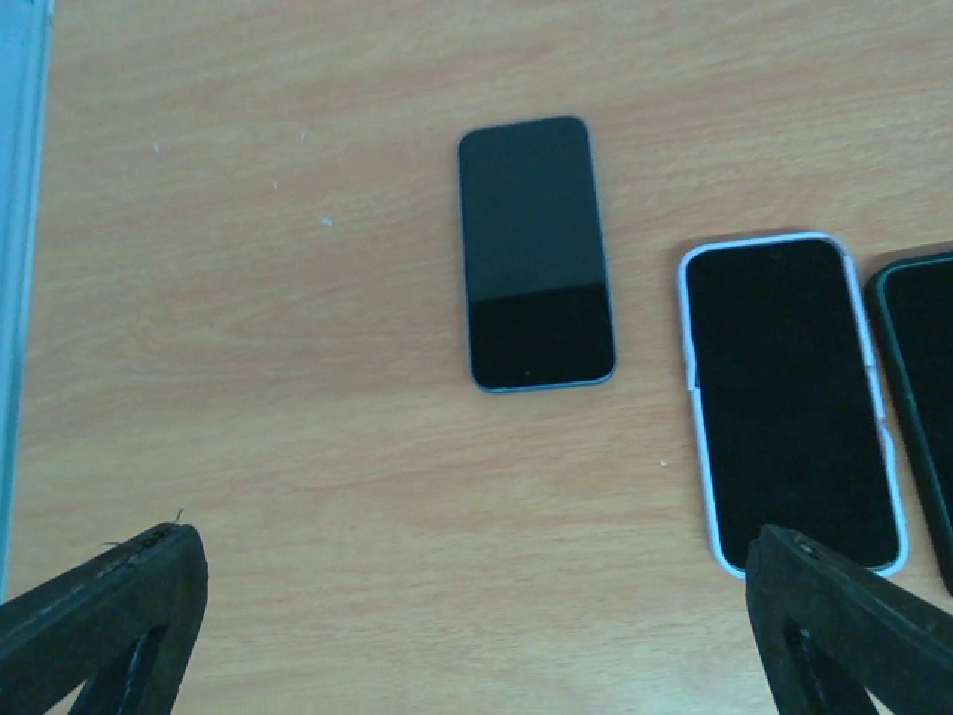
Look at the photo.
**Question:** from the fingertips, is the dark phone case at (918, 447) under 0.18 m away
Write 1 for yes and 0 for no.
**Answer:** 0

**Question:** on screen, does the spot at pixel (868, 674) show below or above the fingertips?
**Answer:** In the photo, the spot at pixel (868, 674) is below the fingertips.

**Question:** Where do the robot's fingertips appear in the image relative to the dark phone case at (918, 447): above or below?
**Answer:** The robot's fingertips appear below the dark phone case at (918, 447) in the image.

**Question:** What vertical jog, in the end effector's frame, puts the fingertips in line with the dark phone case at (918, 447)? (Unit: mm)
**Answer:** Move the gripper 69 mm down.

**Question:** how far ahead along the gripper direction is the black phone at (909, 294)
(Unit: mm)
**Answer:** Looks like 173 mm.

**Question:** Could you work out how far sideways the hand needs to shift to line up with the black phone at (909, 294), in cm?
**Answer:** It's 19.0 cm to the right.

